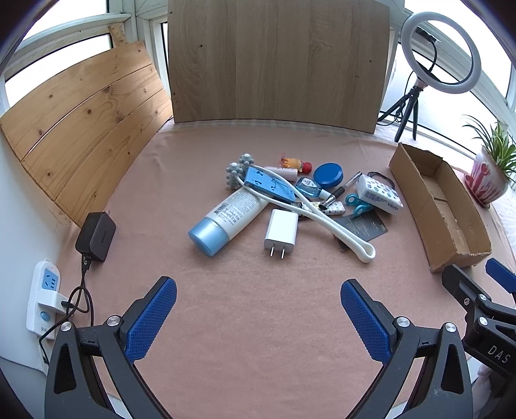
If the black adapter @ (97, 231) and the charger @ (282, 230) were packed into a tray keeping their left-to-right order from the photo, which end would the black adapter @ (97, 231) go in, right or left?
Left.

If the wrist camera were rolled a half turn about its viewing axis before the shot, which side of the charger @ (282, 230) would the black adapter @ (97, 231) appear on, left or right?
Right.

